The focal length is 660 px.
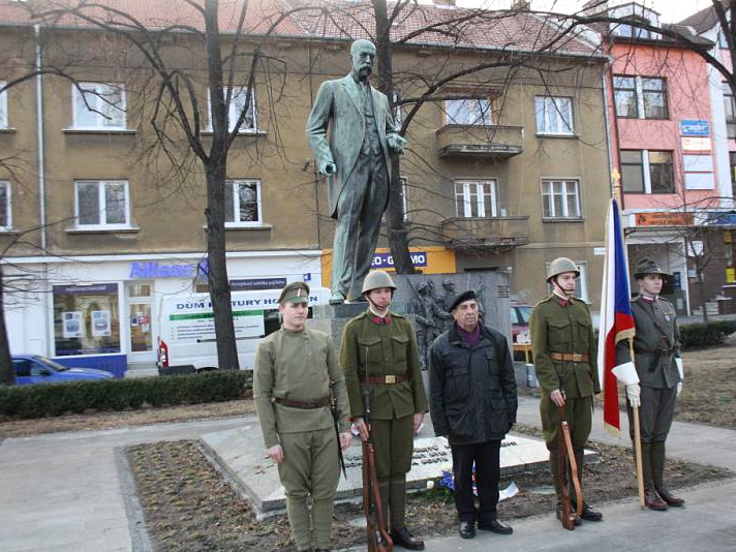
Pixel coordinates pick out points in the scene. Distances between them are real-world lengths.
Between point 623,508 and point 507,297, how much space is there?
5.78 metres

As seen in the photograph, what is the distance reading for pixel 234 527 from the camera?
509 cm

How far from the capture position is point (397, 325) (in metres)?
4.76

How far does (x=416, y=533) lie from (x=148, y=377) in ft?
33.1

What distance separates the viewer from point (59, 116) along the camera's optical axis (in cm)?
2196

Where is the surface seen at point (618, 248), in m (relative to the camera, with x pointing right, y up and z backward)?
(2.17, 0.24, -5.70)

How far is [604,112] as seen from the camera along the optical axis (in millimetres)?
27776

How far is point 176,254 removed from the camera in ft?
73.3

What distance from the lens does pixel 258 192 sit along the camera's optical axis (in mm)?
23281

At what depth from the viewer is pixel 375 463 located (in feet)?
14.9

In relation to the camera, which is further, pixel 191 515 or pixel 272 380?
pixel 191 515

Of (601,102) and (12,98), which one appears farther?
(601,102)

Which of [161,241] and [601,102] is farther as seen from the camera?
[601,102]

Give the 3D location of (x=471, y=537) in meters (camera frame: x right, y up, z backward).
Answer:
(0.72, -1.82, -4.62)

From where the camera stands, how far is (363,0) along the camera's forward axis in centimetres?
1586

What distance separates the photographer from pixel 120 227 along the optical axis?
2208cm

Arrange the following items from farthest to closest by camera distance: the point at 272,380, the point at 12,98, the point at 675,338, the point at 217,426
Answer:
the point at 12,98
the point at 217,426
the point at 675,338
the point at 272,380

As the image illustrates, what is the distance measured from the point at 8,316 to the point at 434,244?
1453cm

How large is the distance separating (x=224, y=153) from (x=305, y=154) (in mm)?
9024

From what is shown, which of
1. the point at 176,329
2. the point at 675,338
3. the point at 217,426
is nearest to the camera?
the point at 675,338

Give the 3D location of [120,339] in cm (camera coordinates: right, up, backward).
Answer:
(-819, -210, -2224)

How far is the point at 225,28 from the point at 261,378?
21.7 m

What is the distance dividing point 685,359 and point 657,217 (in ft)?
46.1
